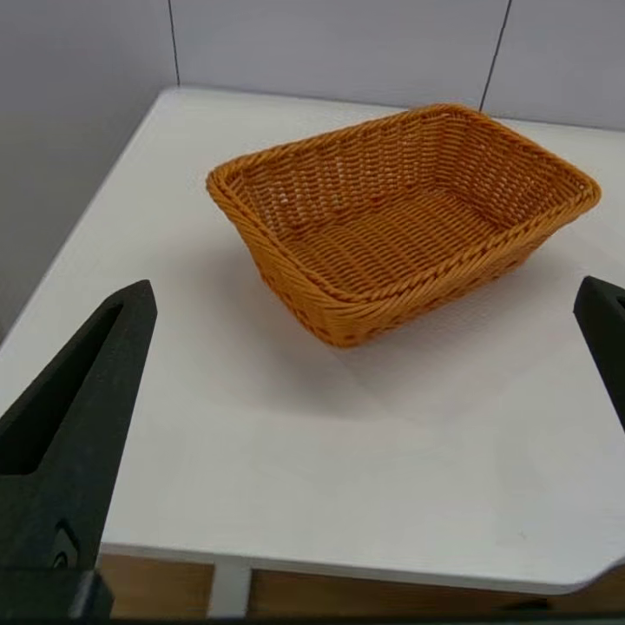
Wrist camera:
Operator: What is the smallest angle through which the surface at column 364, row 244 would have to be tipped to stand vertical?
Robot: ~88 deg
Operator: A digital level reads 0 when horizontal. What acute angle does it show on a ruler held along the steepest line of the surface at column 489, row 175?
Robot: ~79 deg
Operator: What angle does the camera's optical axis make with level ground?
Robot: ~45 deg
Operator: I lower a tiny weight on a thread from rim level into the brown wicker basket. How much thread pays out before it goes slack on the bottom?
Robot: ~84 mm
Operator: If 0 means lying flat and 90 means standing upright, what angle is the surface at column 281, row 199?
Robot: ~76 deg
